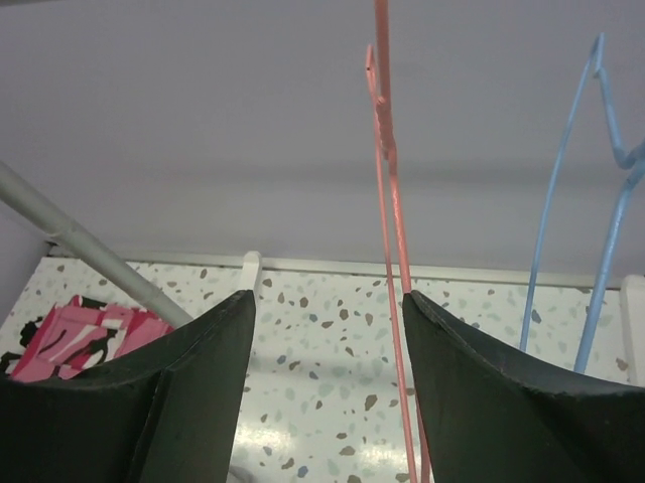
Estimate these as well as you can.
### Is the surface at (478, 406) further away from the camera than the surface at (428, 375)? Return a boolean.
false

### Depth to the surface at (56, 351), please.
648 mm

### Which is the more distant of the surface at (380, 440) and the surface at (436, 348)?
the surface at (380, 440)

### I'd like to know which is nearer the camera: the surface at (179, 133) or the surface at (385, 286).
the surface at (179, 133)

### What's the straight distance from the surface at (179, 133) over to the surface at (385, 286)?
378 mm

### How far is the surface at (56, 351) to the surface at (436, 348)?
745 mm

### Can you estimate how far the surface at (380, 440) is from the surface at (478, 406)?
514 mm

